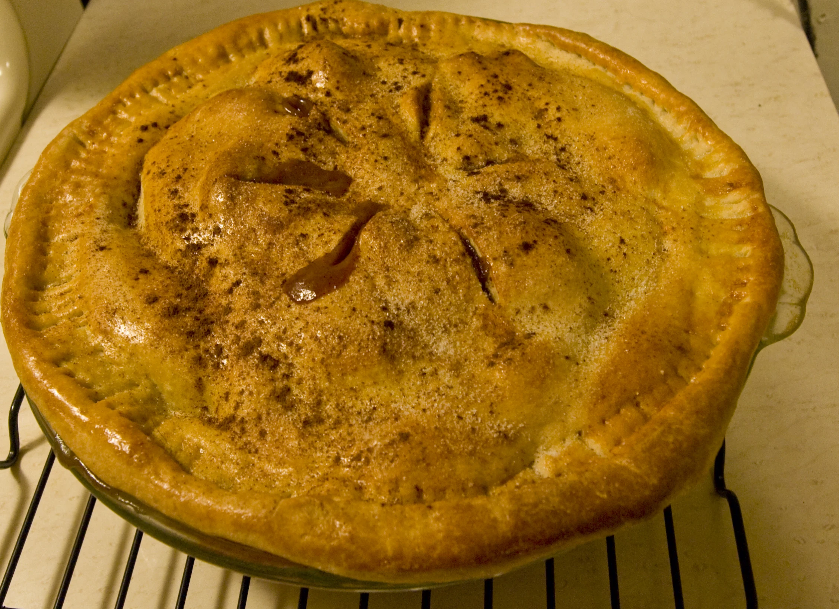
What's the distance from my viewpoint to the glass pie dish in cm? Roughly is fine. Say it as you would aloud.
Answer:
Twenty-nine centimetres
How far does the camera sit from the point at (384, 371) in cm? Roughly is fine. Say it as you would aloud.
Answer:
Thirty-two centimetres
Roughly how far is the point at (514, 427) from the glass pie dish located at (317, 577) in the actual scene in cm? Roughly is fine. Say it as you would aloud.
Answer:
Eight centimetres
Distance from the point at (687, 365) to the point at (384, 371) in cm? Roughly is fine. Say it as you would aloud.
Answer:
Eleven centimetres
Depth estimate for the point at (514, 427), please. (Unit: cm) Roughly is fine. Say it as you would aloud.
Answer:
Thirty-one centimetres
Let me know the depth of the point at (687, 365). (Unit: cm) Roughly is fine. Say it as you would aloud.
Answer:
Thirty-three centimetres
